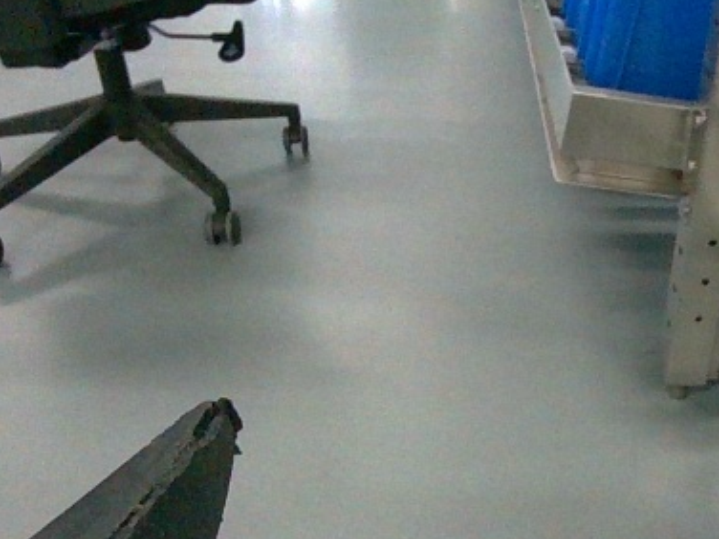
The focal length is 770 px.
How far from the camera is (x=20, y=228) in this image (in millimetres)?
1388

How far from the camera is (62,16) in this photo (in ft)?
3.692

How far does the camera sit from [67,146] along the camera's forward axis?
53.72 inches

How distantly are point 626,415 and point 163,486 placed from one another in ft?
2.869

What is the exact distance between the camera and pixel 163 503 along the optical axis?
0.290ft

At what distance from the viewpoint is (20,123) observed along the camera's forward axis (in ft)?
4.982

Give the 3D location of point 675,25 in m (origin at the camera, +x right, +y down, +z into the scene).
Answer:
(0.324, -0.251, 0.741)

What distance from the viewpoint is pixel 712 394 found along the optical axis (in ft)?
2.934

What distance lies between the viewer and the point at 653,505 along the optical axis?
77.1 cm

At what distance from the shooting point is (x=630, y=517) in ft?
2.502

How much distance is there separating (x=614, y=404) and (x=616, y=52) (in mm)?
415

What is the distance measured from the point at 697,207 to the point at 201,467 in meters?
0.748

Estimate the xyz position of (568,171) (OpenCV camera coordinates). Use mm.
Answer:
(233, -109, 825)

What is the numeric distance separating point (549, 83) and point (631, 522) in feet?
1.688

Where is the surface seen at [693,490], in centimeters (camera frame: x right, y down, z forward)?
(35.7, 23.9, 78.1)

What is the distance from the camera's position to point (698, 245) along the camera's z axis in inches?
30.16
